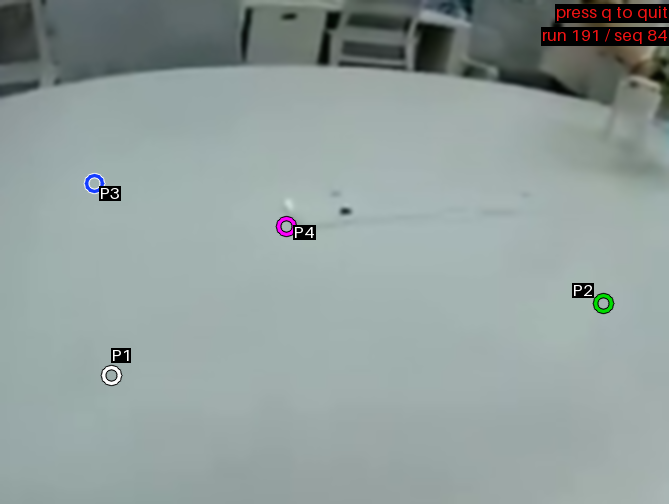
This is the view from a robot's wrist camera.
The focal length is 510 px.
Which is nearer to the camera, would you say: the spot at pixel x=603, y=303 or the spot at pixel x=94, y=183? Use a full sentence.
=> Weighing the spot at pixel x=603, y=303 against the spot at pixel x=94, y=183 for camera distance, the nearer is the spot at pixel x=603, y=303.
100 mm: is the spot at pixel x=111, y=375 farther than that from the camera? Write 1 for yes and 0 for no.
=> 1
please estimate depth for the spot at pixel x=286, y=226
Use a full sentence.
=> The spot at pixel x=286, y=226 lies at roughly 404 mm from the camera.
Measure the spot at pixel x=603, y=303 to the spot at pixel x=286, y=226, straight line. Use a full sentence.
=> In the real scene, the spot at pixel x=603, y=303 and the spot at pixel x=286, y=226 are separated by 260 mm, point to point.
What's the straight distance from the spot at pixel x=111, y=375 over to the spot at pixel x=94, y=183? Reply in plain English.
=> Straight-line distance, the spot at pixel x=111, y=375 to the spot at pixel x=94, y=183: 261 mm.
